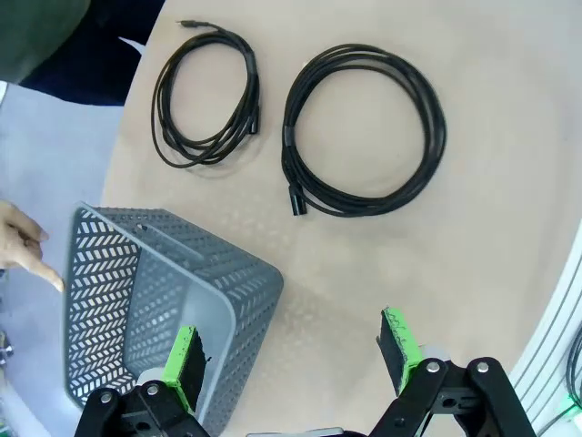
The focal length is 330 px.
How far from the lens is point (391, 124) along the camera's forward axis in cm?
30.4

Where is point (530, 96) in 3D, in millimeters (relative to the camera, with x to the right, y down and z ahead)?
(240, -143, 255)

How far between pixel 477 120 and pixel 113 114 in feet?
5.610

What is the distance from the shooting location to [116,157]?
417 mm

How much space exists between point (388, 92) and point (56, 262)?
7.259ft

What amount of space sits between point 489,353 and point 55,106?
2406 mm

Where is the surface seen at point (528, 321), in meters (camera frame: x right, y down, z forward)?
(0.246, 0.092, 0.280)

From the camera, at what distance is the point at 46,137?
1.658 metres

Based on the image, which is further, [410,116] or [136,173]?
[136,173]

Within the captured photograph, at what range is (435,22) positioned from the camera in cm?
27.5

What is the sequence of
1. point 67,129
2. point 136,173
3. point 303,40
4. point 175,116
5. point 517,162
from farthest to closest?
point 67,129 → point 136,173 → point 175,116 → point 303,40 → point 517,162

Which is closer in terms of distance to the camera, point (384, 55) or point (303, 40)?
point (384, 55)

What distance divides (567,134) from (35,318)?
298.5 centimetres

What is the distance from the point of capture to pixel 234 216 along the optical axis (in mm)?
368

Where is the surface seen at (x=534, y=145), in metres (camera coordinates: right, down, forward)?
(0.238, -0.091, 0.261)

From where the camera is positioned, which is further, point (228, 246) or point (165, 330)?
point (165, 330)

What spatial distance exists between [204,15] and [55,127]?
1.943m

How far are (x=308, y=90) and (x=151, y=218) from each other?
0.725 feet

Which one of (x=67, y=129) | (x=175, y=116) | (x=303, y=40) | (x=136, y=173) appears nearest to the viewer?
(x=303, y=40)

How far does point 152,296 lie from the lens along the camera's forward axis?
41.8 cm

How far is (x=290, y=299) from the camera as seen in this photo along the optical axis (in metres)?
0.357

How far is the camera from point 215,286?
0.808 feet

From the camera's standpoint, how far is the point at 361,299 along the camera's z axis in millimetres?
333
